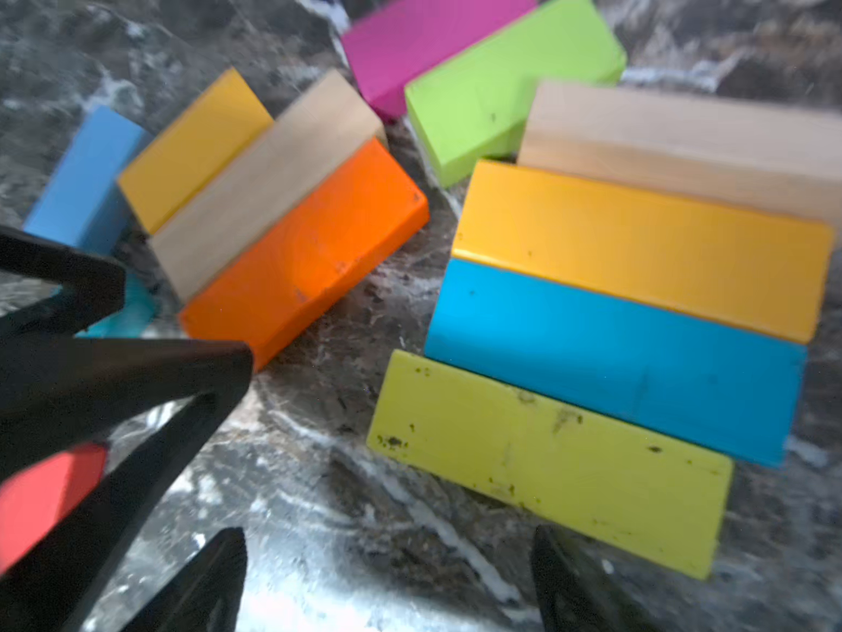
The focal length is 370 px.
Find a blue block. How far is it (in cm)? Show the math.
Pixel: (704, 381)
Endpoints: (601, 412), (630, 301)
Apparent size = sqrt((630 - 601)**2 + (412 - 301)**2) = 115 px
Real size ~ 2.9 cm
Depth = focal length * real size / apparent size = 370 * 2.9 / 115 = 9.3 cm
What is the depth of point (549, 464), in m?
0.097
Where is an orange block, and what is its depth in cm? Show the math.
Pixel: (357, 218)
Endpoints: (274, 226), (338, 299)
Apparent size = sqrt((338 - 274)**2 + (299 - 226)**2) = 97 px
Real size ~ 3.1 cm
Depth = focal length * real size / apparent size = 370 * 3.1 / 97 = 11.8 cm
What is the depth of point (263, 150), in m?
0.128
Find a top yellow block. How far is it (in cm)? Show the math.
Pixel: (730, 266)
Endpoints: (631, 299), (657, 193)
Apparent size = sqrt((657 - 631)**2 + (299 - 193)**2) = 109 px
Real size ~ 2.8 cm
Depth = focal length * real size / apparent size = 370 * 2.8 / 109 = 9.5 cm
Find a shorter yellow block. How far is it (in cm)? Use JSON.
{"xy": [628, 485], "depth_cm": 9.3}
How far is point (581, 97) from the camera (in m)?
0.092
